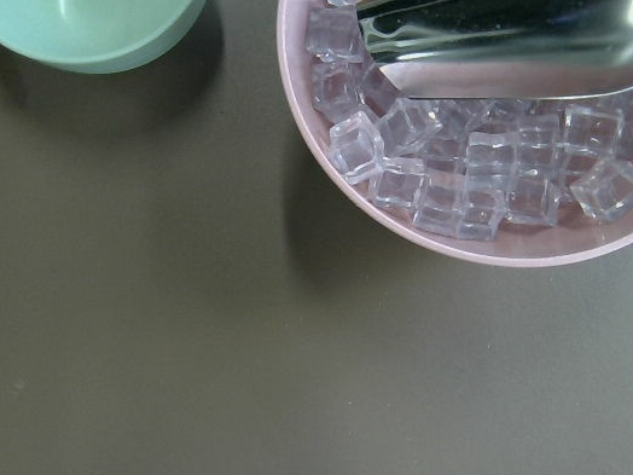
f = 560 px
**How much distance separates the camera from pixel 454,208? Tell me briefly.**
Somewhere near 27.5 cm.

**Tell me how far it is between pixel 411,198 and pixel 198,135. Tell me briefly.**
Close to 13.6 cm.

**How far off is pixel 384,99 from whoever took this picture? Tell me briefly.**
Close to 26.8 cm.

